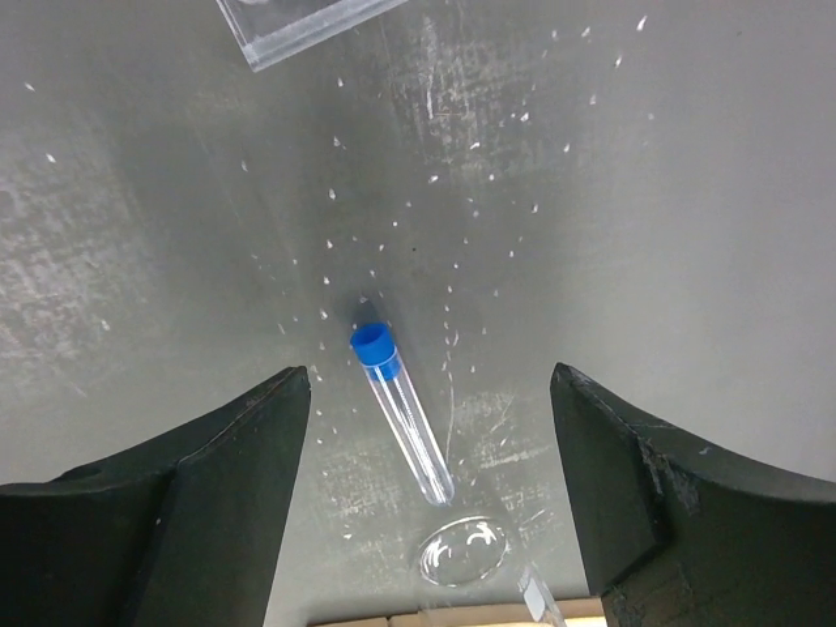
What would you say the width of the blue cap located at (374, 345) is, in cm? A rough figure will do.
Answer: 1 cm
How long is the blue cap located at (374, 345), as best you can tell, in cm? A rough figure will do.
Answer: 2 cm
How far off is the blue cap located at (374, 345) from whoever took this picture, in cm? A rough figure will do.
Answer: 16 cm
